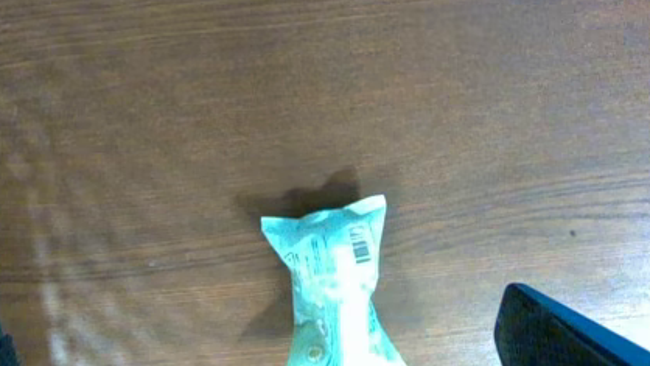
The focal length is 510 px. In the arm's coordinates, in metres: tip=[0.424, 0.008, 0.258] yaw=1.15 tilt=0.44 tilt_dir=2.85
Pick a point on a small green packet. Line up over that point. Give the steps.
Small green packet: pixel (345, 358)
Where the gripper would land: (274, 177)
Gap right in the image ≈ 0.048 m
Gap up in the image ≈ -0.110 m
Image right, in the arm's axes = (cos(yaw), sin(yaw)) = (cos(1.15), sin(1.15)) = (0.408, 0.913)
Image up, in the arm's axes = (-sin(yaw), cos(yaw)) = (-0.913, 0.408)
Move = gap right × image right + gap up × image up = 0.048 × (0.408, 0.913) + (-0.110) × (-0.913, 0.408) = (0.120, -0.001) m
Goal = tip + move = (0.424, 0.008) + (0.120, -0.001) = (0.544, 0.007) m
Distance to move = √(0.120² + (-0.001)²) = 0.120 m
Lined up already (within 0.02 m)? 0.120 ≥ 0.02, so no
